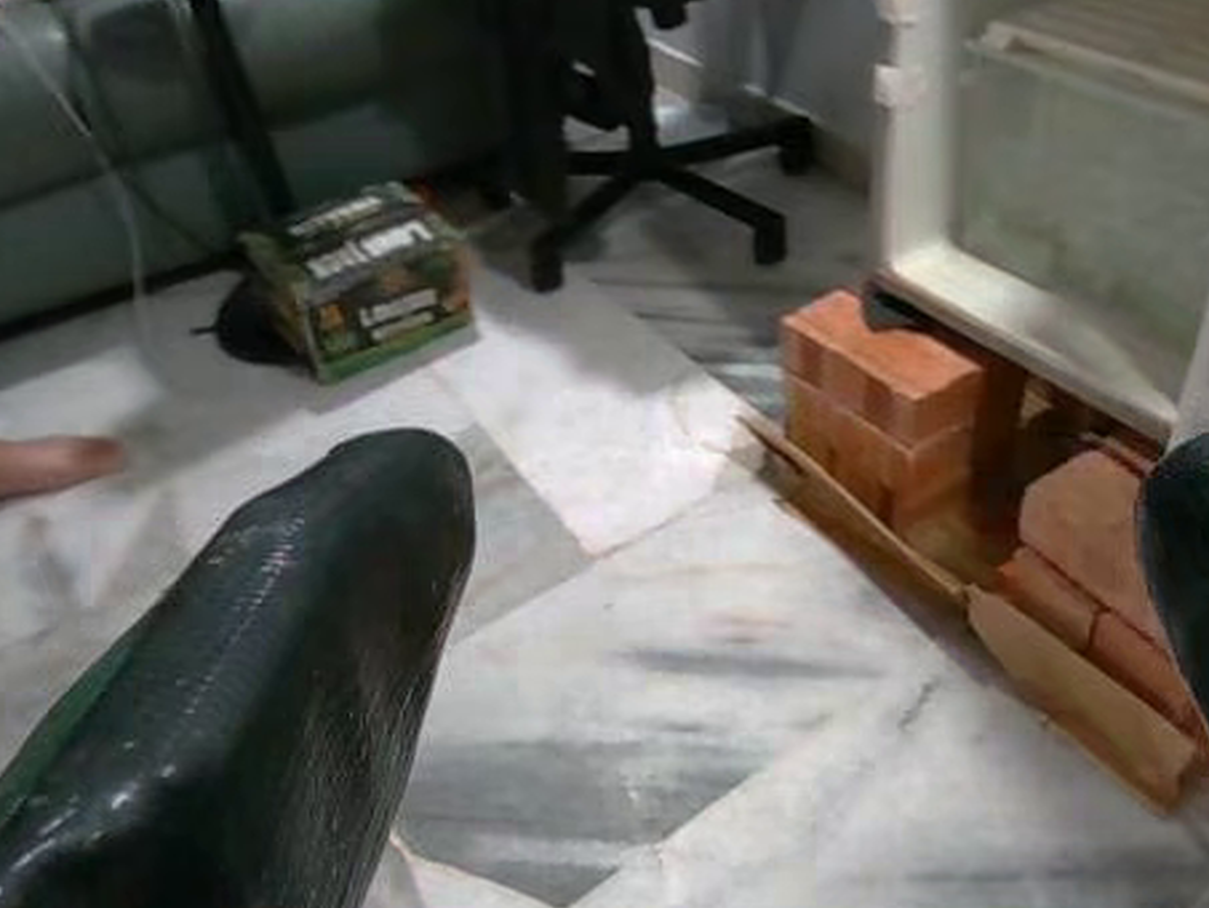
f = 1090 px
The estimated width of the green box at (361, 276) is 25 cm.
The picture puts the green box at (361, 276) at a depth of 132 cm.
